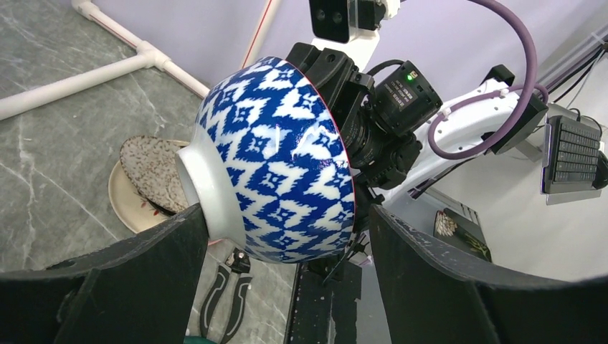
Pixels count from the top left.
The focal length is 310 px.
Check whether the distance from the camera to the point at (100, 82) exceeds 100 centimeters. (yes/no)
No

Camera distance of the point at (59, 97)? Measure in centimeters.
49.7 centimeters

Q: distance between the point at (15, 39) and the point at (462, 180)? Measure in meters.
1.187 meters

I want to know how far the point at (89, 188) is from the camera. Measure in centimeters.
44.2 centimeters

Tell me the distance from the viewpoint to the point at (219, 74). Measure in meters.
0.732 meters

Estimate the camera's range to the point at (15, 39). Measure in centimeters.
53.5 centimeters

